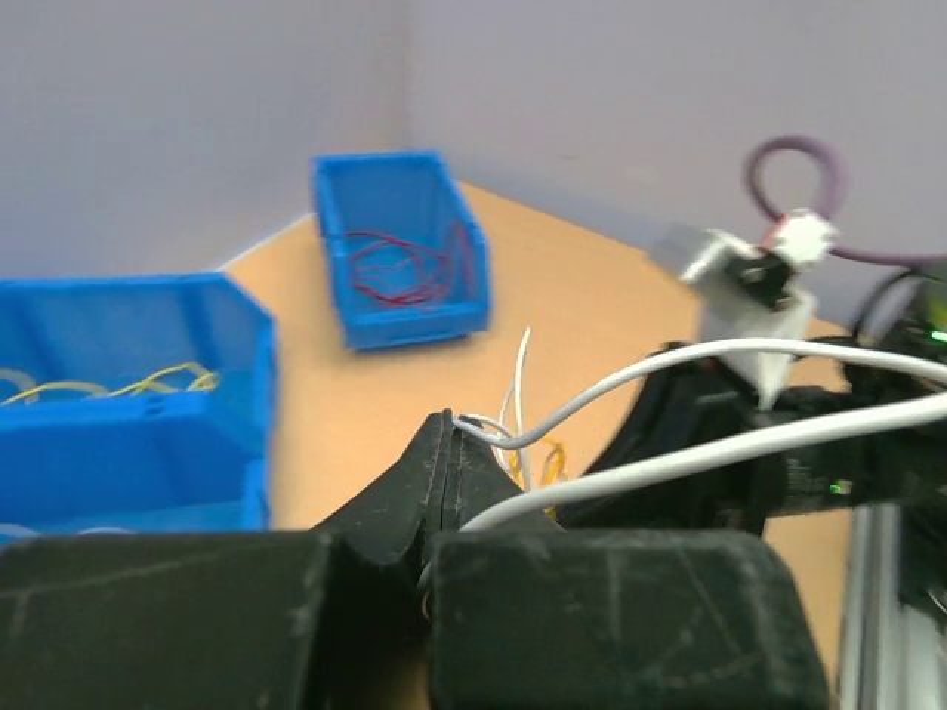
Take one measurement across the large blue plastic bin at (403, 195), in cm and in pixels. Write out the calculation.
True size: about 15.5 cm
Opposite edges: (325, 255), (482, 235)
Apparent size = sqrt((482 - 325)^2 + (255 - 235)^2) = 158 px
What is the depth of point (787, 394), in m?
0.257
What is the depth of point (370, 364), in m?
0.595
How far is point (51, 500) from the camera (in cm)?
42.2
